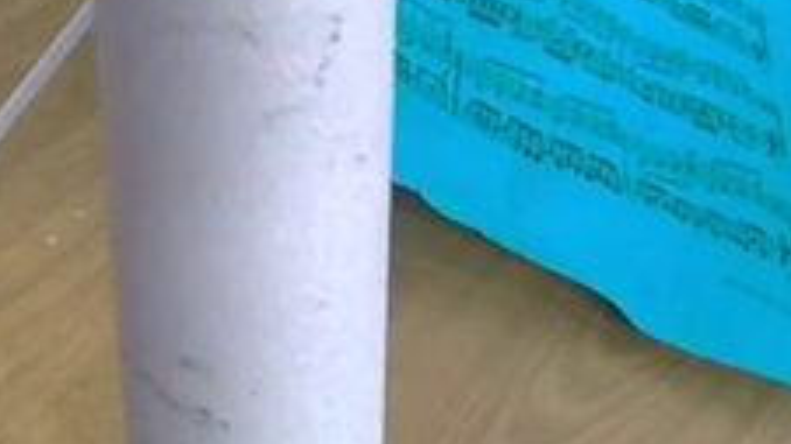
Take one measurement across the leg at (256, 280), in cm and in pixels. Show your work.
True size ≈ 1.2 cm
Edges: (120, 277), (383, 284)
Apparent size = sqrt((383 - 120)^2 + (284 - 277)^2) = 263 px
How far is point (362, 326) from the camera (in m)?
0.066
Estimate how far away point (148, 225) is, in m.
0.063
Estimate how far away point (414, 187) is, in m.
0.330
